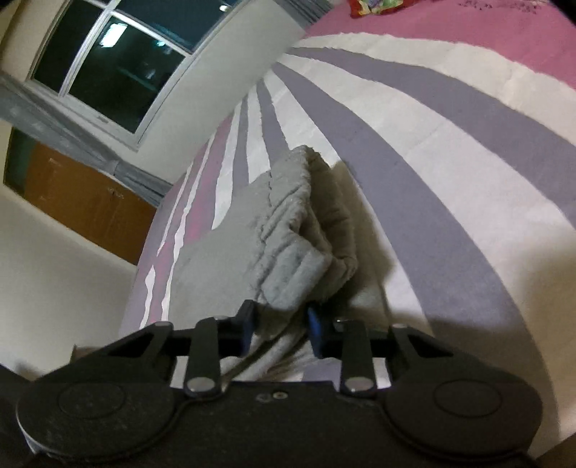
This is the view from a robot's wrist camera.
Q1. Is it the point at column 384, row 87 or the point at column 102, row 167 that's closer to the camera? Return JSON.
A1. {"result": "point at column 384, row 87"}

Q2. what depth is the point at column 94, row 323 at
Answer in feet. A rough figure will do. Return JSON.
A2. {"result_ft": 6}

Q3. Where in the image can you see any sheet? Return JSON.
A3. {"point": [449, 187]}

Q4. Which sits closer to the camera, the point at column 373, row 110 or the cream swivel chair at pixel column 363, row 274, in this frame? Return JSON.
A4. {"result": null}

